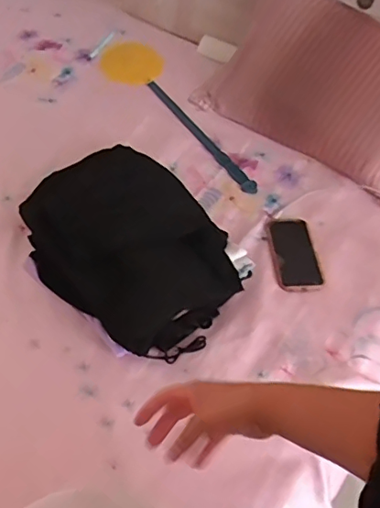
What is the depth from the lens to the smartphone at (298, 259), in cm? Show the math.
Edge pixels: (281, 219), (304, 291)
Physical size parallel to the image plane ≈ 14.1 cm
Apparent size = sqrt((304 - 281)^2 + (291 - 219)^2) = 76 px
Focal length ≈ 510 px
Depth = focal length * physical size / apparent size = 510 * 14.1 / 76 = 94.6 cm
